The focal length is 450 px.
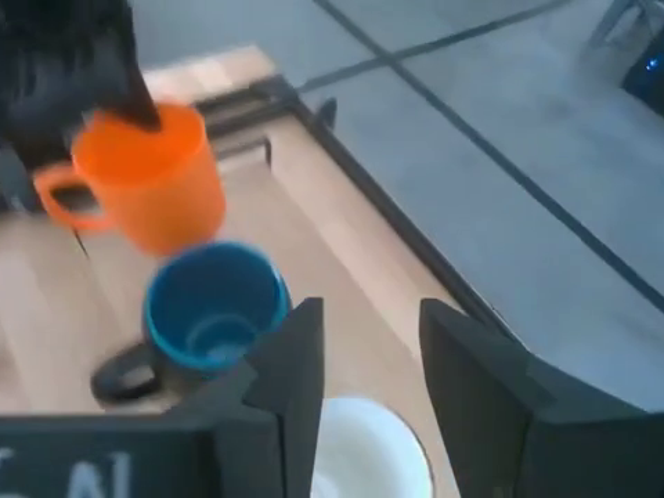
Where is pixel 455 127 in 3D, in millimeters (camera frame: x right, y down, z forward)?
(579, -566, 2104)

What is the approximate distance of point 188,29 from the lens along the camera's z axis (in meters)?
2.249

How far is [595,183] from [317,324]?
2279 mm

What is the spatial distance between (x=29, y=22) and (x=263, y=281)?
0.663 ft

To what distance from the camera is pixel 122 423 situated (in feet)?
0.117

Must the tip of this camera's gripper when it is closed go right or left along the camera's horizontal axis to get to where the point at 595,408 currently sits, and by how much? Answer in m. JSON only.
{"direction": "right", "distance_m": 0.024}

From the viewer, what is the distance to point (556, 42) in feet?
8.883

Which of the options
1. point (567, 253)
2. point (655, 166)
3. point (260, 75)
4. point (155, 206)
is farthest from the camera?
point (655, 166)

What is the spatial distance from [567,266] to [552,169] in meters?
0.533

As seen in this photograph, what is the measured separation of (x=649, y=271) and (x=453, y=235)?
80.0 cm

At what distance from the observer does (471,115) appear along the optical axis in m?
2.174

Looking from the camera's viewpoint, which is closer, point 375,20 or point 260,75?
point 260,75

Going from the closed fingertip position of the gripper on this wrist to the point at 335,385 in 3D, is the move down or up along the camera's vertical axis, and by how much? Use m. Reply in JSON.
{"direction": "down", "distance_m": 0.091}

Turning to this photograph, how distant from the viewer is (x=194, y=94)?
74.1 centimetres

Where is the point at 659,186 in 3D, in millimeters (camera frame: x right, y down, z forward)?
(1512, -291, 2057)

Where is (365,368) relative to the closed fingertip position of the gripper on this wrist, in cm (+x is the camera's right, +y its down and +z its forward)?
(1.8, 8.2, 26.8)

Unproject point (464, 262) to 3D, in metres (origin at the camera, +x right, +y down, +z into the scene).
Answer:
(0.486, 0.049, 1.657)

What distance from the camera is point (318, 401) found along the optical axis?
9.5 centimetres

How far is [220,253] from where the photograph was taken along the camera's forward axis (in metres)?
0.306

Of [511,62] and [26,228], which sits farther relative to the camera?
[511,62]

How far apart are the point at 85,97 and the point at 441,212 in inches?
64.42

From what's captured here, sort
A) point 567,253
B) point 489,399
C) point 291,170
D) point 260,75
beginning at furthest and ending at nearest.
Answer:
point 567,253 > point 260,75 > point 291,170 > point 489,399

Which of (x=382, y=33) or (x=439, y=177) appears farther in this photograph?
(x=382, y=33)

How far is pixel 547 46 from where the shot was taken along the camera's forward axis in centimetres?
265.8

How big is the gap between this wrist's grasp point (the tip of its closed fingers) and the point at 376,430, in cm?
14.8

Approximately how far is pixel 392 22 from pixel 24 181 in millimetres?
2451

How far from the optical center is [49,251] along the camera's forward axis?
0.554 meters
